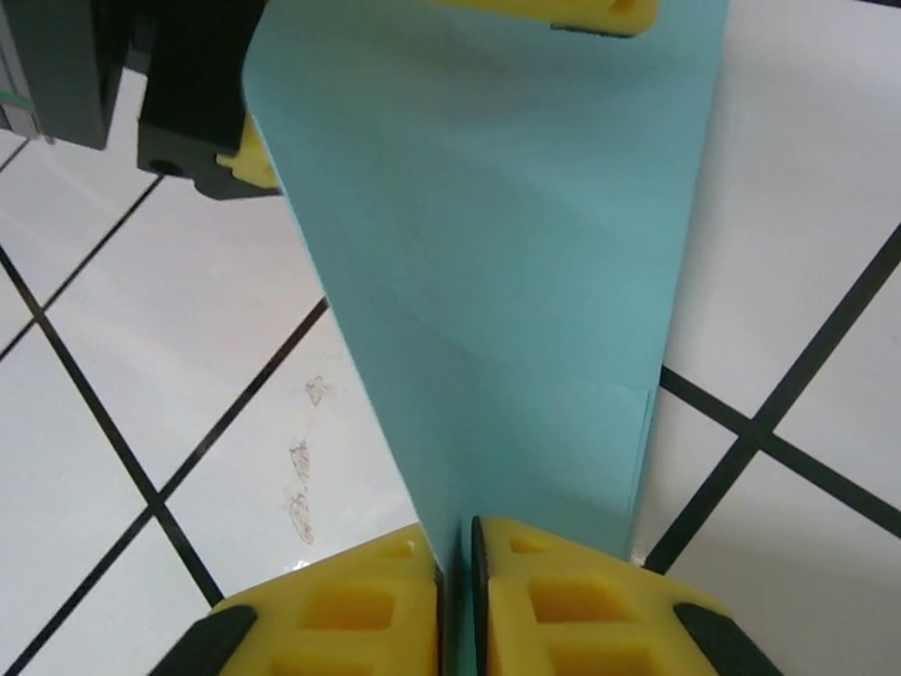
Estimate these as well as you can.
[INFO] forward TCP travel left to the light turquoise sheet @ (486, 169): 6.0 centimetres
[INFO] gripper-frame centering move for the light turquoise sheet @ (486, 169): Right 0.6 centimetres, up 5.2 centimetres
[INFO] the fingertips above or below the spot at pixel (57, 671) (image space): Above
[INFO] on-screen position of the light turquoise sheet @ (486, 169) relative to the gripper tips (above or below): Above
